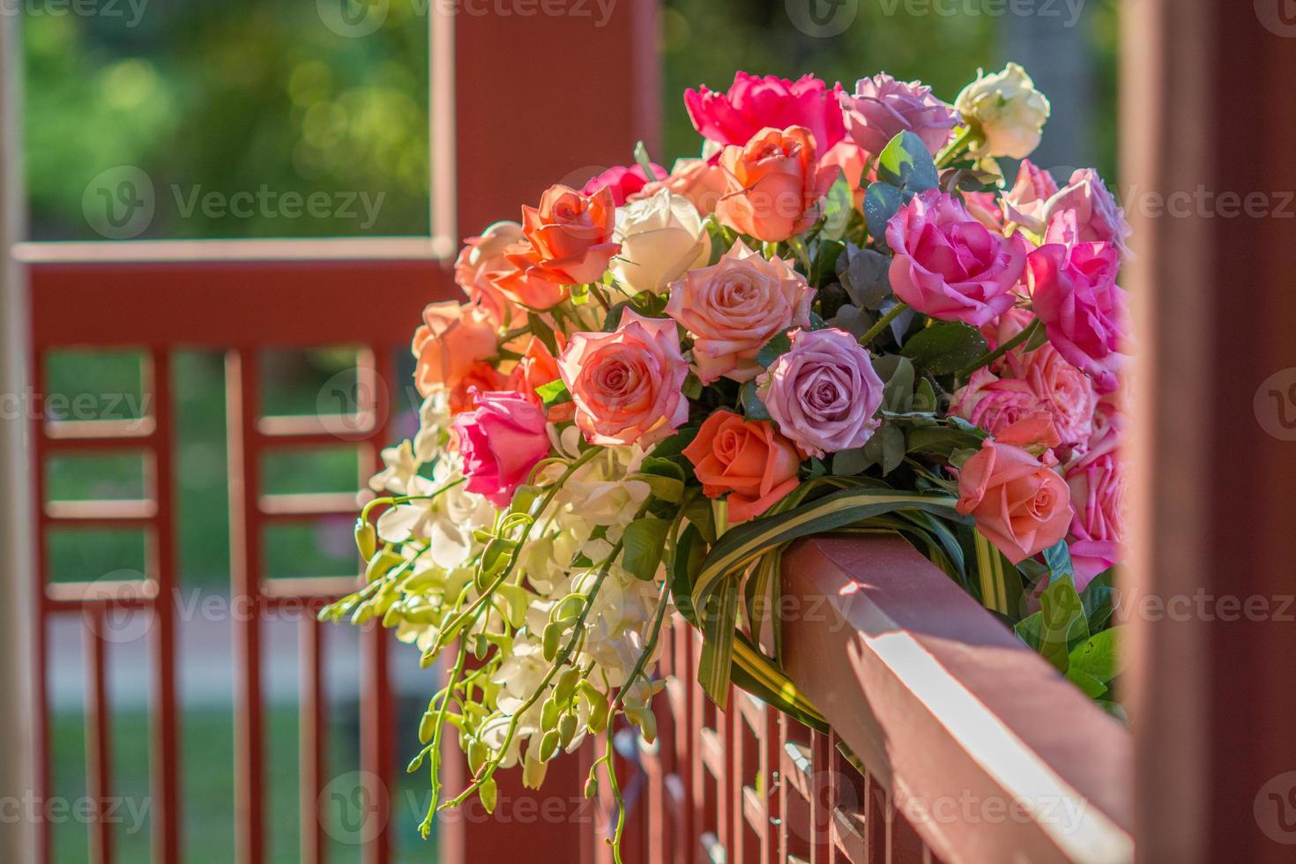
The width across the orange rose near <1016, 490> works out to seven centimetres.
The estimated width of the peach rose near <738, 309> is six centimetres.
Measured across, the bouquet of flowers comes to forty-seven centimetres.
